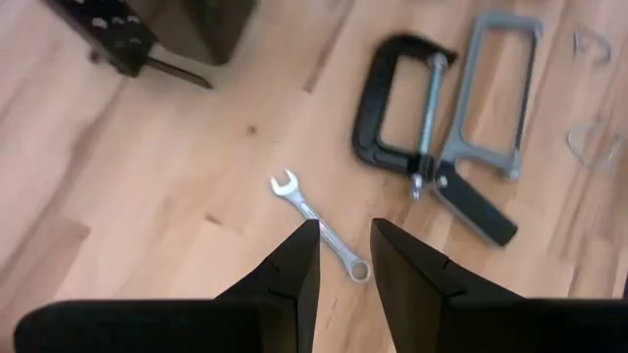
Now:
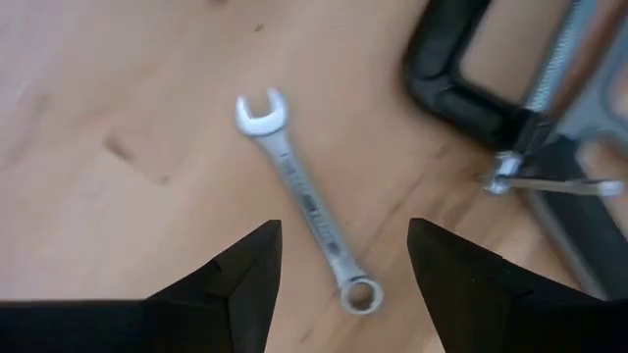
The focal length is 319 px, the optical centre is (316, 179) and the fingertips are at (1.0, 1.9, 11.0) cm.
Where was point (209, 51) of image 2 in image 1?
[251, 158]
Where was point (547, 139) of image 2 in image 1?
[436, 165]
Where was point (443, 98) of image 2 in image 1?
[376, 156]
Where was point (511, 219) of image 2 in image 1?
[434, 210]
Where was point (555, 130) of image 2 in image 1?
[440, 159]
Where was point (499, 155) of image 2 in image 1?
[412, 178]
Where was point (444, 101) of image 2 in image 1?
[377, 157]
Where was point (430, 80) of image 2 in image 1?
[367, 148]
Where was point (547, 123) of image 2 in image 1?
[430, 157]
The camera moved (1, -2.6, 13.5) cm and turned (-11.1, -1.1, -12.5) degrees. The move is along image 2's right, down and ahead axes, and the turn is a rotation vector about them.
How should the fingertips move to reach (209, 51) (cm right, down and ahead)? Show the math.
In image 1: (251, 158)
Lens distortion: small
Corrected for the turn = (251, 158) rotated by (11.1, 1.1, 12.5) degrees = (268, 81)
Parallax in x = 268 - 209 = 59 px
Pixels from centre = 268 - 316 = -48 px
Depth = (focal length * move right - pixels from centre * move ahead) / parallax = (319 * 1 - (-48) * 13.5) / 59 = (319 - (-648)) / 59 = 967 / 59 = 16.4 cm
Right of the camera = (x - centre x) * depth / focal length = (209 - 316) * 16.4 / 319 = -5.5 cm
Down from the camera = (y - centre y) * depth / focal length = (51 - 179) * 16.4 / 319 = -6.6 cm
Offset = (right, down, depth) - fingertips = (-5.5, -6.6, 16.4) - (1.0, 1.9, 11.0) = (-6.5, -8.5, 5.4) cm
Between the fingers? no
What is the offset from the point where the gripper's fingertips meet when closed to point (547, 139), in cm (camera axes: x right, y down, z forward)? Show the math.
In image 1: (436, 165)
Lens distortion: small
Corrected for the turn = (436, 165) rotated by (11.1, 1.1, 12.5) degrees = (452, 130)
Parallax in x = 452 - 547 = -95 px
Pixels from centre = 452 - 316 = 136 px
Depth = (focal length * move right - pixels from centre * move ahead) / parallax = (319 * 1 - 136 * 13.5) / (-95) = (319 - 1836) / (-95) = -1517 / (-95) = 16.0 cm
Right of the camera = (x - centre x) * depth / focal length = (547 - 316) * 16.0 / 319 = 11.6 cm
Down from the camera = (y - centre y) * depth / focal length = (139 - 179) * 16.0 / 319 = -2.0 cm
Offset = (right, down, depth) - fingertips = (11.6, -2.0, 16.0) - (1.0, 1.9, 11.0) = (10.6, -3.9, 5.0) cm
Between the fingers? no
